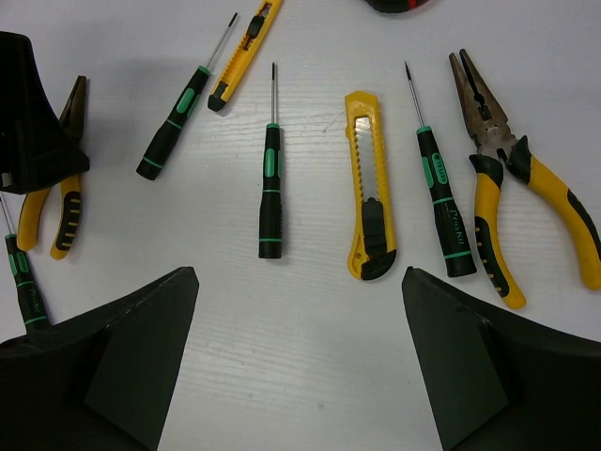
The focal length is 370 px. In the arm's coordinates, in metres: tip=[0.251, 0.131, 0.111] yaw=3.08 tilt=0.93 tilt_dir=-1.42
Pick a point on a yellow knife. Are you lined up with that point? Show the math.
Yellow knife: at (371, 188)
Going straight down, the gripper lands at: (344, 261)
Gap right in the image ~ 0.019 m
Gap up in the image ~ 0.049 m
Image right, in the arm's axes = (cos(yaw), sin(yaw)) = (cos(3.08), sin(3.08)) = (-0.998, 0.062)
Image up, in the arm's axes = (-sin(yaw), cos(yaw)) = (-0.062, -0.998)
Move = gap right * image right + gap up * image up = 0.019 * (-0.998, 0.062) + 0.049 * (-0.062, -0.998) = (-0.022, -0.048) m
New position = tip + move = (0.251, 0.131) + (-0.022, -0.048) = (0.229, 0.083) m
Distance to move = sqrt((-0.022)**2 + (-0.048)**2) = 0.053 m
Lined up (within 0.02 m)? 0.053 >= 0.02, so no
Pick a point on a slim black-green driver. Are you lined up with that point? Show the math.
Slim black-green driver: at (270, 188)
Going straight down, the gripper lands at: (344, 261)
Gap right in the image ~ -0.049 m
Gap up in the image ~ 0.051 m
Image right, in the arm's axes = (cos(yaw), sin(yaw)) = (cos(3.08), sin(3.08)) = (-0.998, 0.062)
Image up, in the arm's axes = (-sin(yaw), cos(yaw)) = (-0.062, -0.998)
Move = gap right * image right + gap up * image up = -0.049 * (-0.998, 0.062) + 0.051 * (-0.062, -0.998) = (0.046, -0.054) m
New position = tip + move = (0.251, 0.131) + (0.046, -0.054) = (0.297, 0.077) m
Distance to move = sqrt(0.046**2 + (-0.054)**2) = 0.071 m
Lined up (within 0.02 m)? 0.071 >= 0.02, so no
